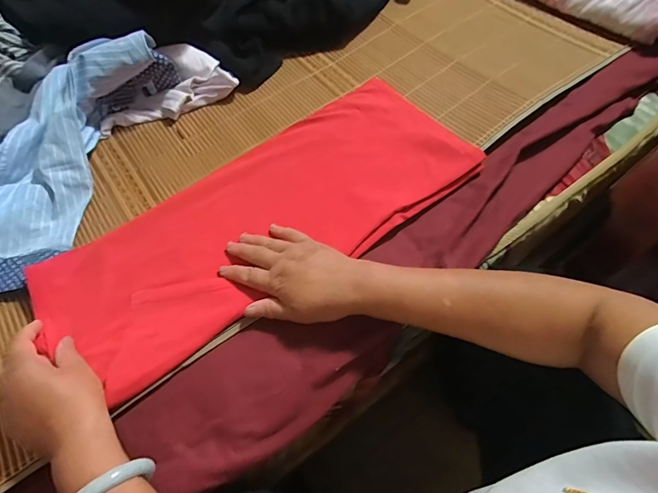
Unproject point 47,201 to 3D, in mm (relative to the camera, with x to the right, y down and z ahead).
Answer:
(-369, -59, 520)

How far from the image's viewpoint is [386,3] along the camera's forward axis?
71.8 centimetres

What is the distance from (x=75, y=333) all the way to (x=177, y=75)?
15.66 inches

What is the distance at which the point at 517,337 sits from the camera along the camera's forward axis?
14.08 inches

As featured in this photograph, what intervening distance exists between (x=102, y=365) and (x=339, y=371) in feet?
0.793

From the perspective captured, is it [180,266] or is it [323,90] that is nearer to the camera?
[180,266]

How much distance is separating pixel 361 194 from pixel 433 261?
127mm

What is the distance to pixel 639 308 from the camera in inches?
12.65

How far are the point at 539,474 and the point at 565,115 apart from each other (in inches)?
18.40

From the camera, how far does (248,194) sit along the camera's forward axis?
529mm

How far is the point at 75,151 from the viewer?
1.712 feet

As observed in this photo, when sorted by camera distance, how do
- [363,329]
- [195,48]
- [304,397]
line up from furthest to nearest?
[195,48] > [363,329] > [304,397]

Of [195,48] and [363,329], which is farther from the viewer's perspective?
[195,48]

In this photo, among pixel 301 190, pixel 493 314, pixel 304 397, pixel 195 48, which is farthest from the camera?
pixel 195 48

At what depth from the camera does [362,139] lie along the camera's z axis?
0.551 meters

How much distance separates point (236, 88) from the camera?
0.622m

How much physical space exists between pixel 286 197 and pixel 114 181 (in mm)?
246

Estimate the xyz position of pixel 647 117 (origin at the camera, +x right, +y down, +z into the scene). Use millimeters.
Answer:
(451, -182, 560)

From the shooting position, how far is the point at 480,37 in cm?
64.0

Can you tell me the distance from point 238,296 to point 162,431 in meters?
0.153

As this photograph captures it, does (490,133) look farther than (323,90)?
No

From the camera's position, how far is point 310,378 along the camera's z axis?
419mm

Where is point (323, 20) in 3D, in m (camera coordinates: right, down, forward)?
(-0.008, -0.364, 0.636)
